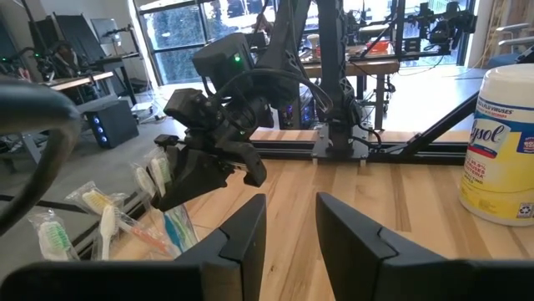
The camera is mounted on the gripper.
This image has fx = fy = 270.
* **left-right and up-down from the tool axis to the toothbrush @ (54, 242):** left 8.2 in and down 4.2 in
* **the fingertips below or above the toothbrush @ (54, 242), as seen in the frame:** above
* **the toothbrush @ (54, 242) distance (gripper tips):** 10.1 in
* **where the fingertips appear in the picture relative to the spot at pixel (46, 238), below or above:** above
